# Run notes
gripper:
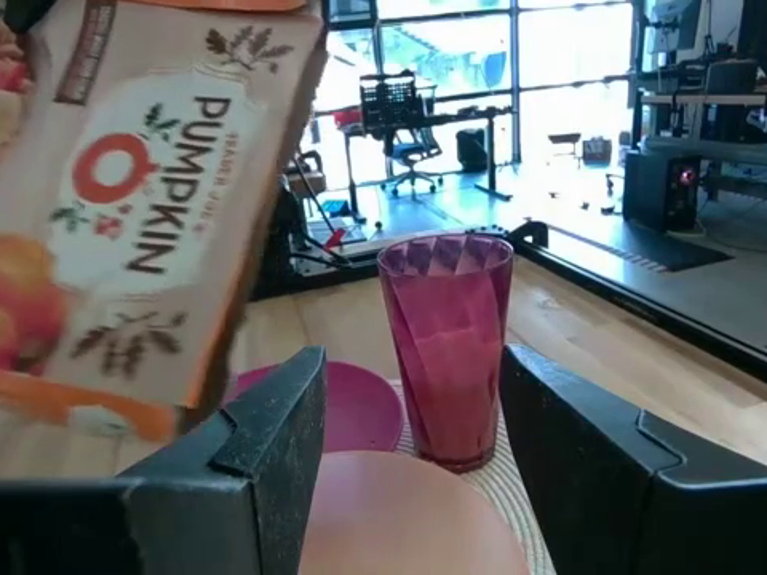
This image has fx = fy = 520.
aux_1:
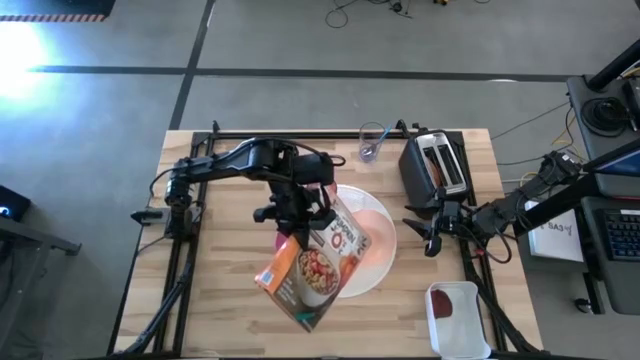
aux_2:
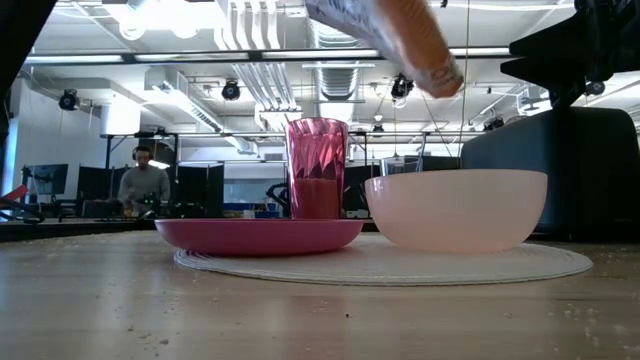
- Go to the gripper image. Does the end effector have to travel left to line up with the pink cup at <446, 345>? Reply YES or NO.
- NO
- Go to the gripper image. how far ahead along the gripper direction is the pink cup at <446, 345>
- roughly 0.21 m
